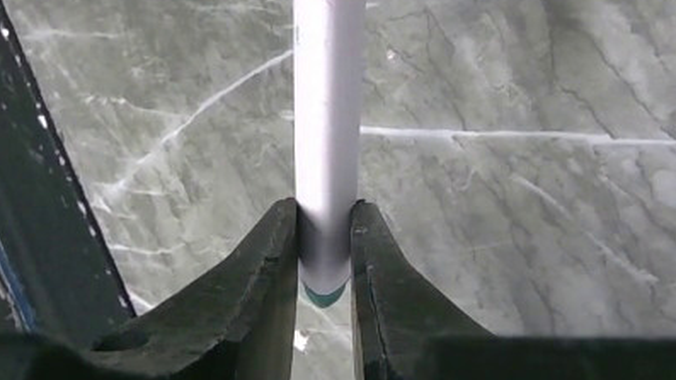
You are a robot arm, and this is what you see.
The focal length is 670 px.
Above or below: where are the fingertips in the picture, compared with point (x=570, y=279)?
above
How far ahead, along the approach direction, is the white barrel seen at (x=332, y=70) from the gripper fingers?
0.7 centimeters
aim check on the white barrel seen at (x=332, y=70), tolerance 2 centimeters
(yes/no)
no
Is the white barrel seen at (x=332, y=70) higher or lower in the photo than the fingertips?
higher
